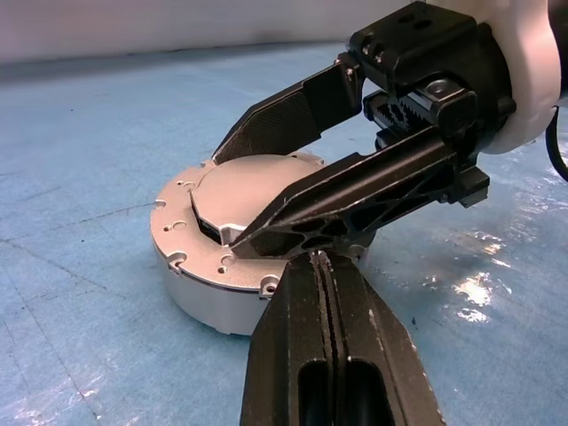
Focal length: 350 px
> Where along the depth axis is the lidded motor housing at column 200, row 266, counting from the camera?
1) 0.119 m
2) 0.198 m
1) 0.119 m
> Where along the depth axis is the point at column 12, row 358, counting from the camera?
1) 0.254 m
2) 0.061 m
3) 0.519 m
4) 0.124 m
4) 0.124 m
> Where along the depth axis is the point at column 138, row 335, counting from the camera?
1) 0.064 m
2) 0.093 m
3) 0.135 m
3) 0.135 m
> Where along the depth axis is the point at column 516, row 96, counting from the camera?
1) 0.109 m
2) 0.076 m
1) 0.109 m
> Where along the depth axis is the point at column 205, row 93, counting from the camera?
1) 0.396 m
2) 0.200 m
1) 0.396 m
